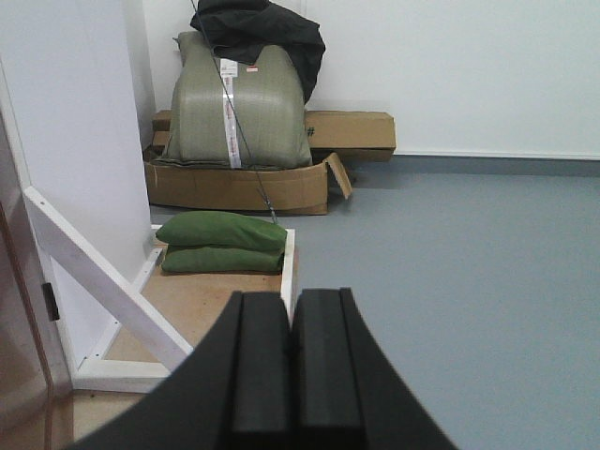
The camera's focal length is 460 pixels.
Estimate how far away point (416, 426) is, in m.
0.078
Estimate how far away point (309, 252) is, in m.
1.885
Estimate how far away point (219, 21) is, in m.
2.077
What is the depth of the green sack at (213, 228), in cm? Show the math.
Physical span ~ 45.1 cm
Opposite edges: (163, 226), (286, 233)
Span in pixels = sqrt((286 - 163)**2 + (233 - 226)**2) = 123 px
Distance = focal length * physical span / span in pixels = 460 * 45.1 / 123 = 168.7 cm
